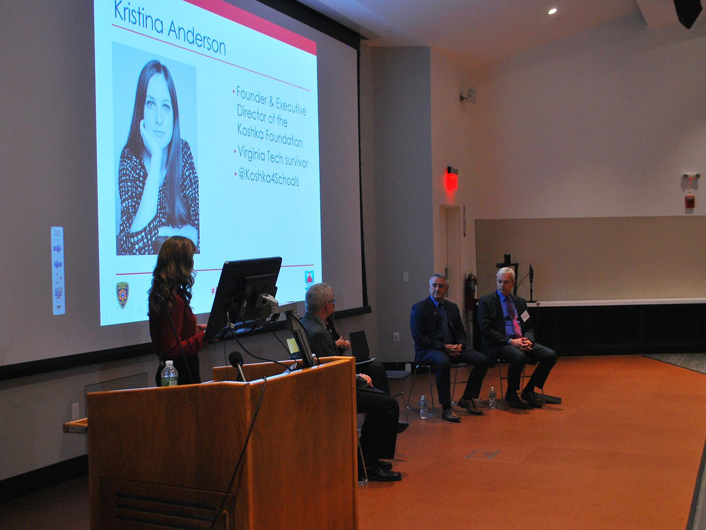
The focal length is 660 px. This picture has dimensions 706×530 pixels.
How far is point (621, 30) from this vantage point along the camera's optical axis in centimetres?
943

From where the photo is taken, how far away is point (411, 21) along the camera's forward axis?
7256 mm

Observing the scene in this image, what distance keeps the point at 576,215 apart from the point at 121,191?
7.20 m

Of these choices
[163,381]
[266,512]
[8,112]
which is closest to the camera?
[266,512]

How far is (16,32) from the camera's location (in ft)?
11.7

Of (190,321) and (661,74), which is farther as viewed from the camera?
(661,74)

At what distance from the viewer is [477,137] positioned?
32.2ft

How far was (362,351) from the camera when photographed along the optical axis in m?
5.29

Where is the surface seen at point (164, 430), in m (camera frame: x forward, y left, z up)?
(2.08, 0.60, -0.53)

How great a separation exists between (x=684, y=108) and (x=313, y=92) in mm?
6000

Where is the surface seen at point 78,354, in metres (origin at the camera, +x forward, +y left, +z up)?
(3.90, 1.63, -0.53)

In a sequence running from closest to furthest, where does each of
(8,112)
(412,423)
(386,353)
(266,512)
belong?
(266,512) < (8,112) < (412,423) < (386,353)

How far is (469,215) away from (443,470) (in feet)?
18.8

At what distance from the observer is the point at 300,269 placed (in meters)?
6.02

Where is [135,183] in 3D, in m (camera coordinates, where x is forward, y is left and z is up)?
(4.25, 1.41, 0.53)

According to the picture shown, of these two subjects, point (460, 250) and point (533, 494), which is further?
point (460, 250)

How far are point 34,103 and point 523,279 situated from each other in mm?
7421

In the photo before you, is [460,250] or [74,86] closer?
[74,86]

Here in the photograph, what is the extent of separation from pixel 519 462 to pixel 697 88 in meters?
7.40

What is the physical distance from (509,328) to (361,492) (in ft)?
9.63

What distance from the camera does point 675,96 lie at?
30.9 feet

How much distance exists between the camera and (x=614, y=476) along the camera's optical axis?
3.97 metres

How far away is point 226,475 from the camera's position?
6.42ft
